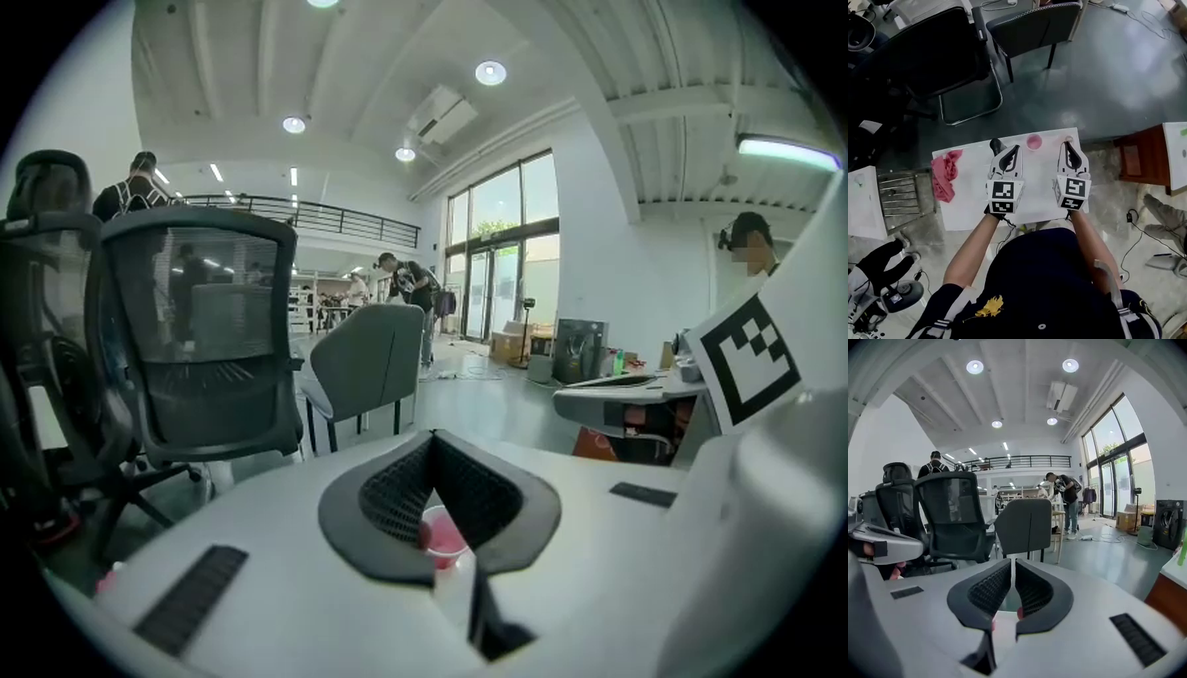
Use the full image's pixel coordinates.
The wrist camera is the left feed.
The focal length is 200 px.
(1) Can you tell me which is farther away, point (360, 297) or point (421, 415)? Reply in plain English.
Solution: Point (360, 297), it's more distant.
(2) how far away is point (551, 224) from point (360, 297)
Reply in plain English.
Solution: It's about 3.98 metres.
(3) Is point (368, 252) or point (571, 215) the nearer one? Reply in plain English.
Solution: It's point (571, 215).
